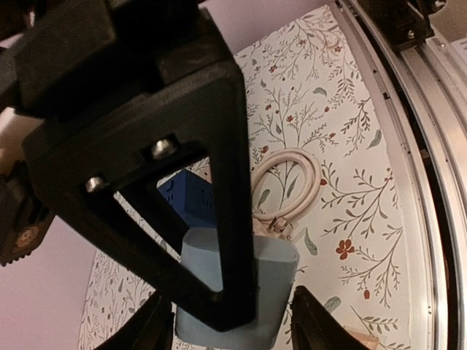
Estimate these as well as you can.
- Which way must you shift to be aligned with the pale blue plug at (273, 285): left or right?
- Right
